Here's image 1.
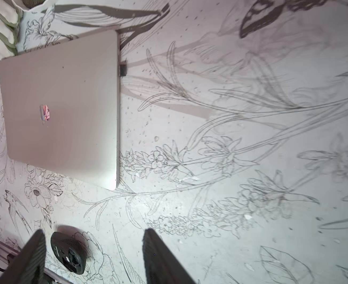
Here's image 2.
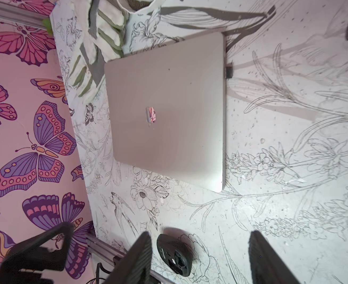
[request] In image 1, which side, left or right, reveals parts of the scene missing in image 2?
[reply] right
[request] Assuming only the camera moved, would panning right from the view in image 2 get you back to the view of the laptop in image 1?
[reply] yes
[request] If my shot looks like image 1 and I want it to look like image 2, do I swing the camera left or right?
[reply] left
